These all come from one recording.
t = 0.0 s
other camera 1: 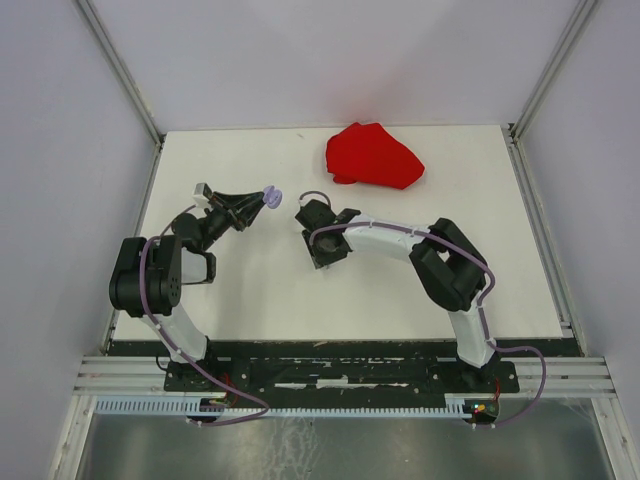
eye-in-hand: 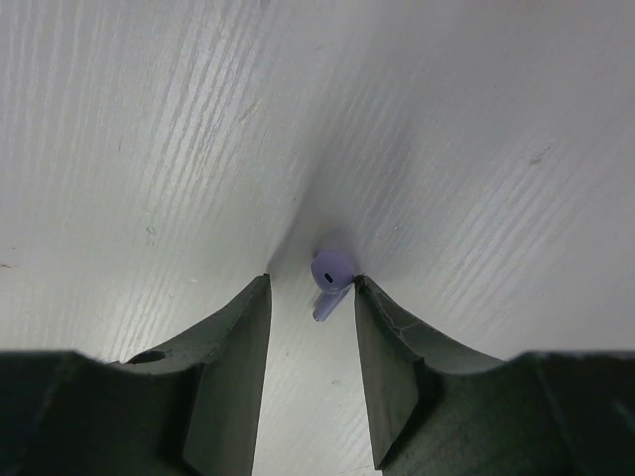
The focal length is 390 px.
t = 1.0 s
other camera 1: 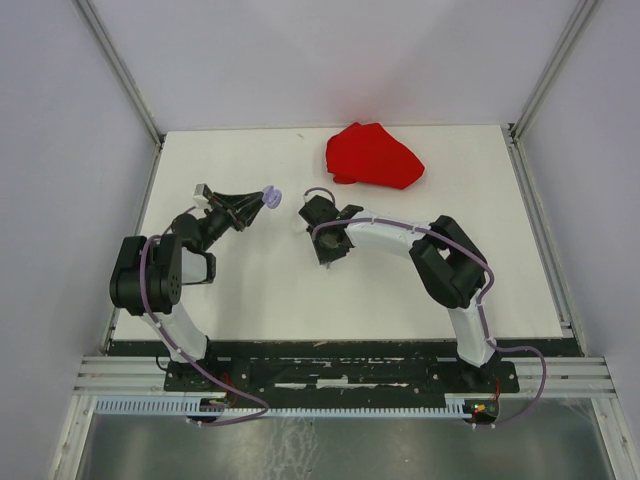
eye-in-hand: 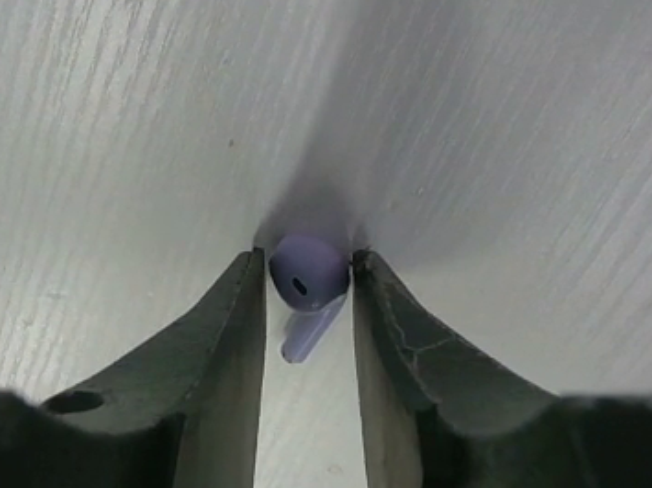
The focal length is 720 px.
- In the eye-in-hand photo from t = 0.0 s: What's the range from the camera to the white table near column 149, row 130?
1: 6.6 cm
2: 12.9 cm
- 2
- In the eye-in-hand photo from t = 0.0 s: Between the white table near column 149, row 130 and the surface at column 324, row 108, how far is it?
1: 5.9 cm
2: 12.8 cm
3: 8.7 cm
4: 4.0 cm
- 1
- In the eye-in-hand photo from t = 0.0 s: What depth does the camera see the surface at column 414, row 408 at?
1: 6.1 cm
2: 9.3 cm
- 1
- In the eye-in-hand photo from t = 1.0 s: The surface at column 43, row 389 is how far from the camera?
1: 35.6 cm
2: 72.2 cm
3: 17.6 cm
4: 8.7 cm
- 3
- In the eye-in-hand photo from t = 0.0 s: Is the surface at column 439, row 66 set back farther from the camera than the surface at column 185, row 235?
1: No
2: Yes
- 1
